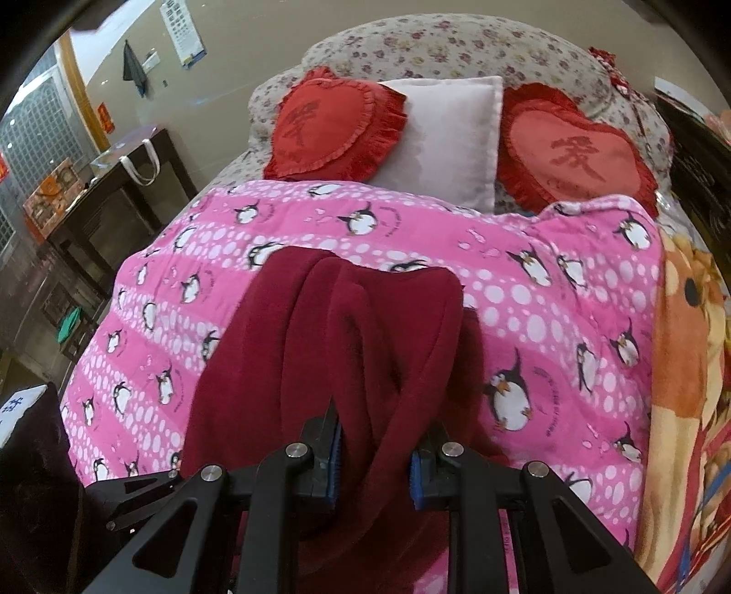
### Compute the depth of the point at (x=446, y=508) in camera coordinates.
Approximately 2.5 inches.

### depth of the point at (x=542, y=433)
Approximately 6.5 inches.

### is the point at (x=434, y=138) nearer to camera compared to the point at (x=332, y=453)
(Y/N)
N.

### Which sits closer to the camera, the point at (x=515, y=297) or the point at (x=558, y=244), in this frame?
The point at (x=515, y=297).

### How far away from the viewer does the point at (x=333, y=433) sit?
Approximately 3.3 inches.

### Based on this photo, what's the distance between the point at (x=542, y=433) and the point at (x=434, y=138)?
Approximately 22.3 inches.

